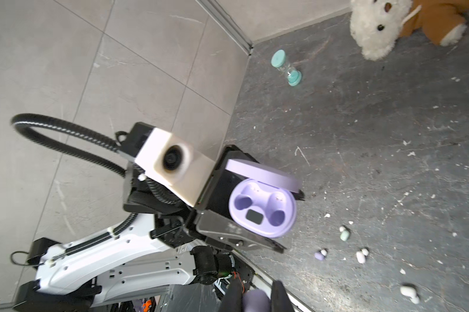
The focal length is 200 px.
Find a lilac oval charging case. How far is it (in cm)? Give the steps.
Position in the image: (262, 206)
Endpoints: (249, 230), (268, 166)
Span in the image = √((268 - 249)² + (230 - 166)²) = 67 px
True span ≈ 5.2 cm
Depth = focal length × true span / span in the image = 200 × 5.2 / 67 = 15.5 cm
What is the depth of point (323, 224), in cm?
45.9
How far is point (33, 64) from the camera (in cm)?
47.7
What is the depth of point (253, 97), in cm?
73.5
